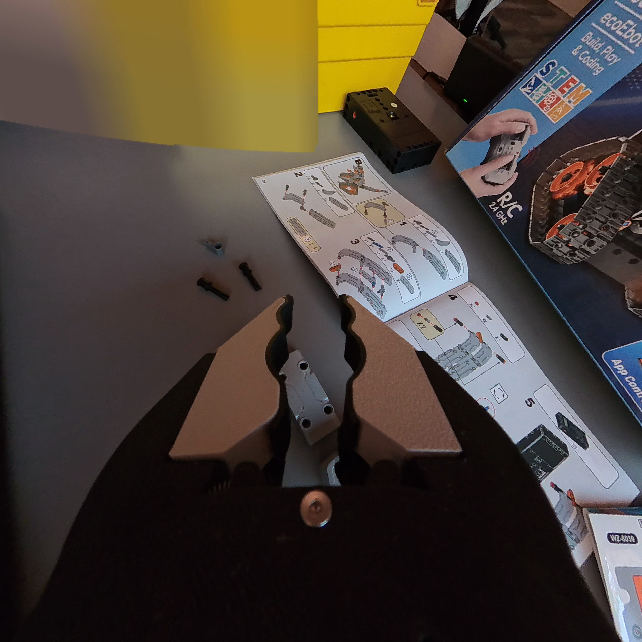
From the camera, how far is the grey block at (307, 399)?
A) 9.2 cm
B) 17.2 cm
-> B
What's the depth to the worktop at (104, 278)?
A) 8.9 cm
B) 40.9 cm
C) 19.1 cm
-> C
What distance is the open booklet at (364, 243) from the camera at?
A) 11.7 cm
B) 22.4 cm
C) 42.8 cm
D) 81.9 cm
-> B
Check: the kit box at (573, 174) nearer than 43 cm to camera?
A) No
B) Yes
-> B
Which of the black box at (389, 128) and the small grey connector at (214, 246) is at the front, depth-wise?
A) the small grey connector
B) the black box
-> A
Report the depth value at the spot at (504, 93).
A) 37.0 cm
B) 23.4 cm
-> B
